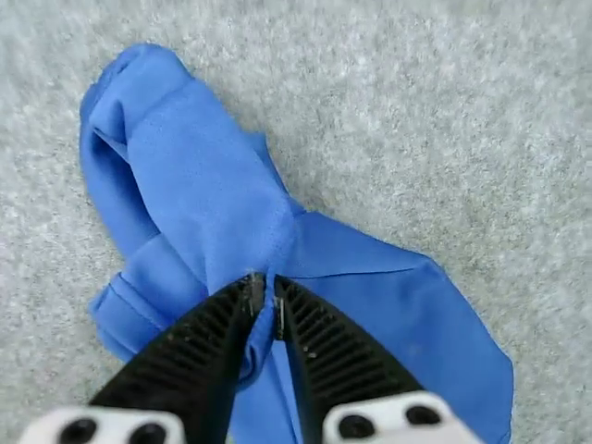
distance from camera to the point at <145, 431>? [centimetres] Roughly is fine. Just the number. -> 7
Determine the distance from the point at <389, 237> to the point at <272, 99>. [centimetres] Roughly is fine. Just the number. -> 10
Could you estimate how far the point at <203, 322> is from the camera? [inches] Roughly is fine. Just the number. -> 4
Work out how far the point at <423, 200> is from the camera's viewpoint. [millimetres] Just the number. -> 226
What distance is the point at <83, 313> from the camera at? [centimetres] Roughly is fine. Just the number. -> 22
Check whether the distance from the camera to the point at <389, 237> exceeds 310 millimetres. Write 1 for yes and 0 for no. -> 0
